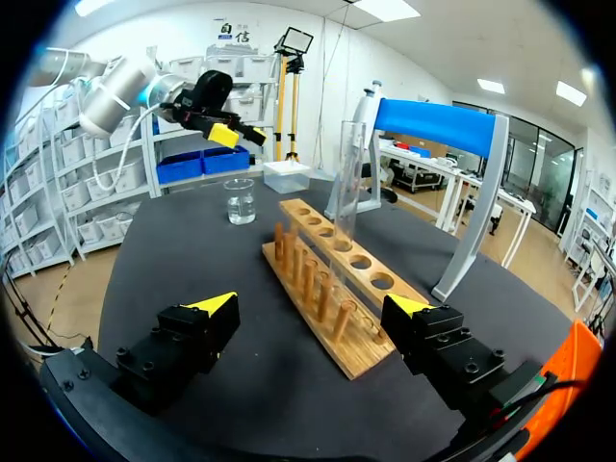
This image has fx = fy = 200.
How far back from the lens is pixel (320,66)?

207.5 cm

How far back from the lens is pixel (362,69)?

237.4 cm

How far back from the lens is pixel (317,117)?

241.5 cm

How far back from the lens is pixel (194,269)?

28.0 cm

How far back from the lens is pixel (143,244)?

31.5 cm

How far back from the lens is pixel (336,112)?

251.5 cm

